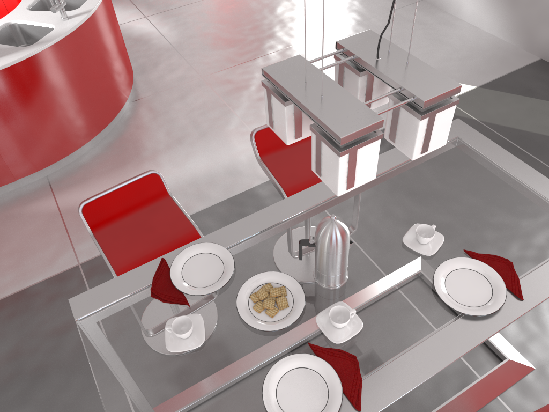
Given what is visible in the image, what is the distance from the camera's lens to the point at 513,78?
3.99 m

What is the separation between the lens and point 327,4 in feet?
17.0

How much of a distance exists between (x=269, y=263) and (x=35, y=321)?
175 centimetres

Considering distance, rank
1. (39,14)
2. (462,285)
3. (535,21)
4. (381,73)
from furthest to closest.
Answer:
(535,21) > (39,14) > (462,285) > (381,73)

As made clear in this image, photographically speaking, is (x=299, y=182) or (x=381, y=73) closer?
(x=381, y=73)

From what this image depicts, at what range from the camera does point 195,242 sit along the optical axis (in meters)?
1.67

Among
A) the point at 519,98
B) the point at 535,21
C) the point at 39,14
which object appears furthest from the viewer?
the point at 535,21

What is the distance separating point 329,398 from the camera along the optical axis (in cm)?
127

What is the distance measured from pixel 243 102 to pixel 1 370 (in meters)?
2.57

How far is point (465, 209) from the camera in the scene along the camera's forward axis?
1701mm

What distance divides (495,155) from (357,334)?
985mm

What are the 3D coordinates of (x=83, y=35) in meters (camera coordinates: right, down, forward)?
(-1.31, -1.17, 3.26)

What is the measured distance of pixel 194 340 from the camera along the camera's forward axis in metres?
1.40

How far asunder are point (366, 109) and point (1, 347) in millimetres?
2497

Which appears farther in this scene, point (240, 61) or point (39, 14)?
point (240, 61)

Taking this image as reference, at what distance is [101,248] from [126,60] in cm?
247

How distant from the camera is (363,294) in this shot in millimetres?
1484

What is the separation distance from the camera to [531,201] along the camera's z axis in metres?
1.71

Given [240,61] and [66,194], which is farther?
[240,61]

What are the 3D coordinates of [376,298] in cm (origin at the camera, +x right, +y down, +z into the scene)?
(31, 29, 147)

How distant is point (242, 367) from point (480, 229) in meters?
0.93

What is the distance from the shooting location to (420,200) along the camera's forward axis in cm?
174

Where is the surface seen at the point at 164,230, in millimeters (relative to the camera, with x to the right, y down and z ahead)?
(-476, 106, 2064)
